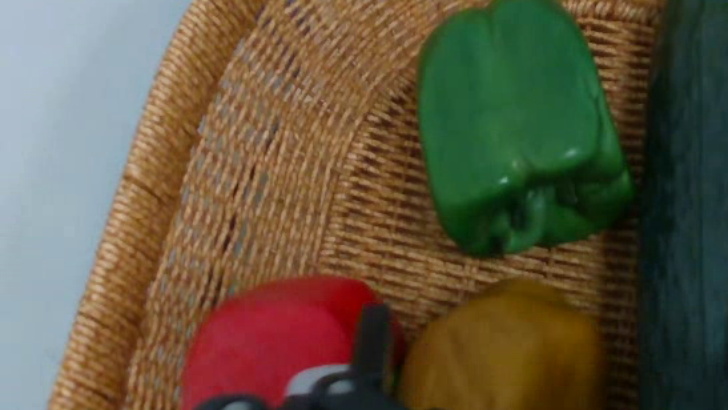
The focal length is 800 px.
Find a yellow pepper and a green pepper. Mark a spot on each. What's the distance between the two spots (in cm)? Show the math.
Yellow pepper: at (511, 362), depth: about 23.1 cm
Green pepper: at (521, 119), depth: about 24.8 cm
Gap in the image plane: about 7.3 cm
Depth gap = 24.8 - 23.1 = 1.7 cm
Straight-line distance = sqrt(gap in the image plane^2 + depth gap^2) = sqrt(7.3^2 + 1.7^2) = 7.5 cm
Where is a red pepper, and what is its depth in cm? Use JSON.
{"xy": [260, 344], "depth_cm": 23.7}
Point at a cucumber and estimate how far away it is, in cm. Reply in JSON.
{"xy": [707, 184], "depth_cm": 24.5}
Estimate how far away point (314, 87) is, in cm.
31.5
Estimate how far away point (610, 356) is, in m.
0.276
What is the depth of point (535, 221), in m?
0.269
